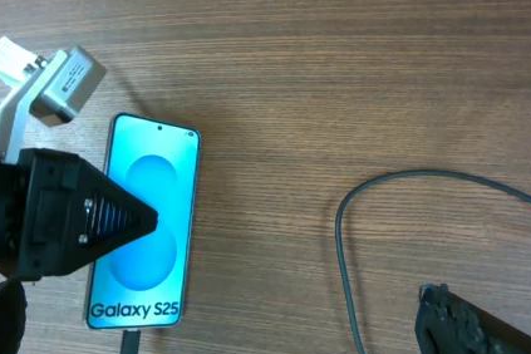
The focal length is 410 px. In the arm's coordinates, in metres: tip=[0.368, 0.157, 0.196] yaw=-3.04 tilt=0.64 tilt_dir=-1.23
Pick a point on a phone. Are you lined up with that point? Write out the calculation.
Phone: at (138, 275)
Going straight down, the gripper lands at: (271, 256)
Gap right in the picture ≈ -0.090 m
Gap up in the picture ≈ -0.013 m
Picture right, in the arm's axes = (cos(yaw), sin(yaw)) = (cos(-3.04), sin(-3.04)) = (-0.995, -0.101)
Picture up, in the arm's axes = (-sin(yaw), cos(yaw)) = (0.101, -0.995)
Move = gap right · picture right + gap up · picture up = -0.090 · (-0.995, -0.101) + (-0.013) · (0.101, -0.995) = (0.088, 0.022) m
Goal = tip + move = (0.368, 0.157) + (0.088, 0.022) = (0.456, 0.179) m
Distance to move = √(0.088² + 0.022²) = 0.091 m
Lined up (within 0.02 m)? 0.091 ≥ 0.02, so no
